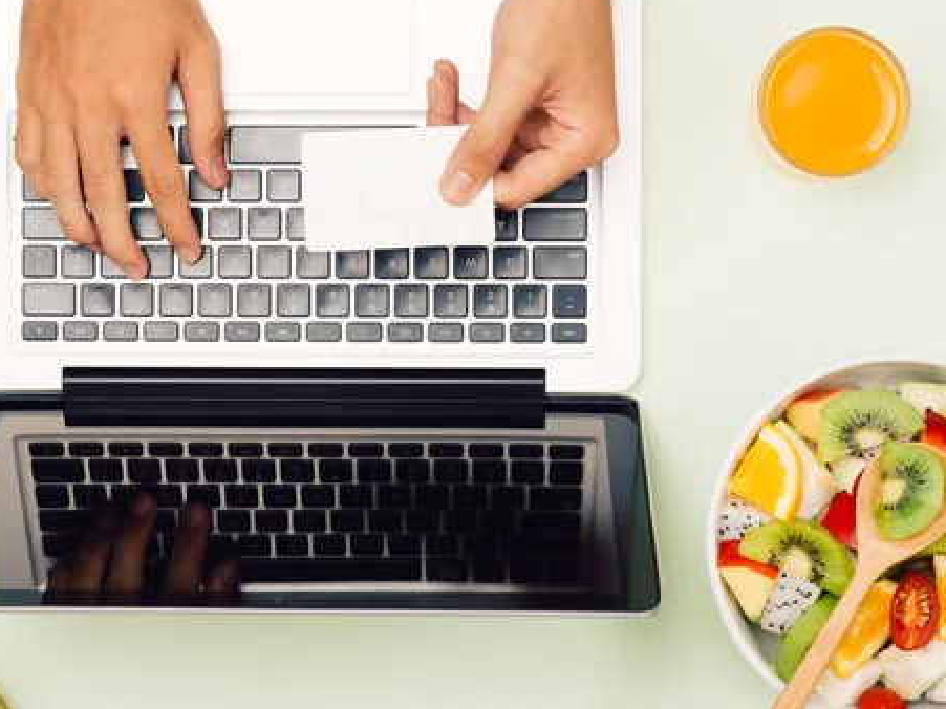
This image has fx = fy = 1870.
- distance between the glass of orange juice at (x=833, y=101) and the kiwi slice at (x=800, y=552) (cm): 21.8
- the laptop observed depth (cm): 89.8
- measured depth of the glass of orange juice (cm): 90.6
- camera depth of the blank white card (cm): 86.7
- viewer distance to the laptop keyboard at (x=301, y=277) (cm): 89.6
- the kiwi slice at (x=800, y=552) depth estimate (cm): 86.0
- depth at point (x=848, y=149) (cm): 90.7
